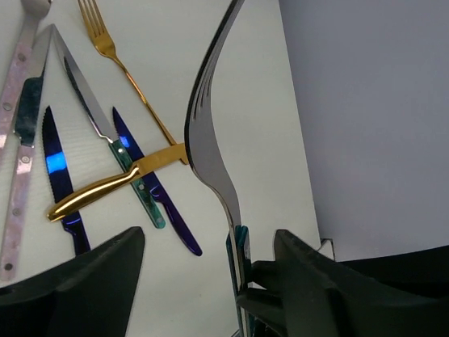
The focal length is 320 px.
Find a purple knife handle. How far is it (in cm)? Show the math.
Location: (14, 222)
Edges: (5, 281), (26, 146)
Size in pixels = sqrt((26 - 5)^2 + (281 - 146)^2) = 137 px
Real size ≈ 11.5 cm
Depth = focal length * real size / size in pixels = 320 * 11.5 / 137 = 26.9 cm
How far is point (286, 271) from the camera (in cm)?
11.8
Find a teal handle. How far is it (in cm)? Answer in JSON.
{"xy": [116, 147], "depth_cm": 33.7}
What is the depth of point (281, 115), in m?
0.598
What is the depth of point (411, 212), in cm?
61.8
